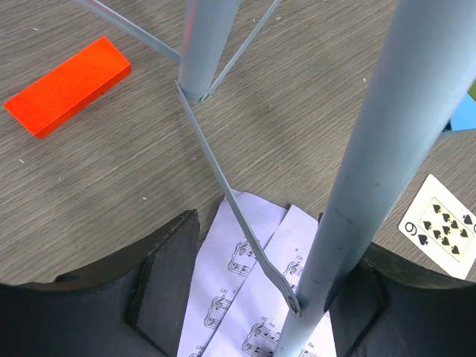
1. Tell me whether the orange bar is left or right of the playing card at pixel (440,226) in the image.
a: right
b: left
b
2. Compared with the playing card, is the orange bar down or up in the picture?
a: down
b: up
b
